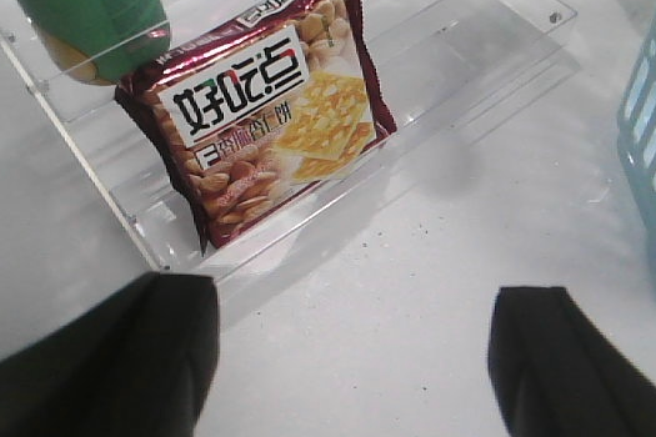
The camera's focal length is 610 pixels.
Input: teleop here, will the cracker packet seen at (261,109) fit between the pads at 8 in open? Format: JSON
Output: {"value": true}
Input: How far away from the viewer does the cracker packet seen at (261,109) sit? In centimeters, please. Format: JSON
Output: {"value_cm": 33.3}
